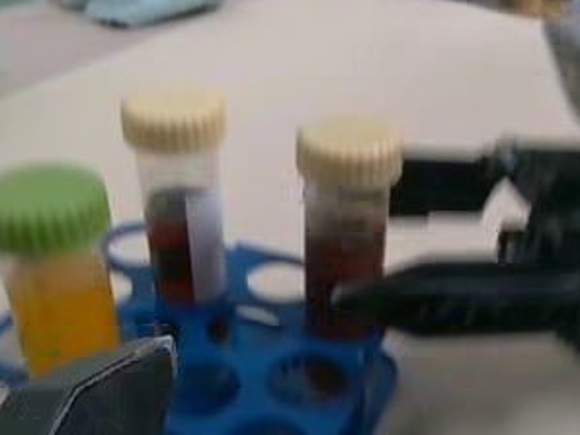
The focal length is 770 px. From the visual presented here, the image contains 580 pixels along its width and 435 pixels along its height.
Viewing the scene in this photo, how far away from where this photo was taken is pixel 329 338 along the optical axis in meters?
0.270

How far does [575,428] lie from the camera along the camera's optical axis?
28.5cm

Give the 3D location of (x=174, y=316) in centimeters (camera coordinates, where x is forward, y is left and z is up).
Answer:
(28.1, 4.1, -3.6)

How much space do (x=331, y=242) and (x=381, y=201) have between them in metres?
0.021

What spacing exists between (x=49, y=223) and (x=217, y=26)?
604 mm

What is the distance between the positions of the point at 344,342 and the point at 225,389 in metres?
0.044

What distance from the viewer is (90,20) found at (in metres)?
0.780

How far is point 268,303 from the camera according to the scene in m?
0.290

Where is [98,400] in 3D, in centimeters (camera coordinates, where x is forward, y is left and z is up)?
(7.8, 1.9, -1.9)

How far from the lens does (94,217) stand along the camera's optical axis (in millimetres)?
210

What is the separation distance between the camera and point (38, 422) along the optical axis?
2.81 inches

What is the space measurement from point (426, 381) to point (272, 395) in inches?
3.56

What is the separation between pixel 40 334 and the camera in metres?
0.220

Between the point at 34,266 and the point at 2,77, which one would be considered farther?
the point at 2,77

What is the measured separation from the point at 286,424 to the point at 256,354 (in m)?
0.035

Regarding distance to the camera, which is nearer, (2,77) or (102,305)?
(102,305)

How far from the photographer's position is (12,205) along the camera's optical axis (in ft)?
0.666

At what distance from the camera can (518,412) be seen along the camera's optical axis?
0.293m

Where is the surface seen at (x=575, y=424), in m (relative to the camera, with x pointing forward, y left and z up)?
(0.287, -0.112, -0.081)

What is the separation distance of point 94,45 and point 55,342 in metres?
0.540
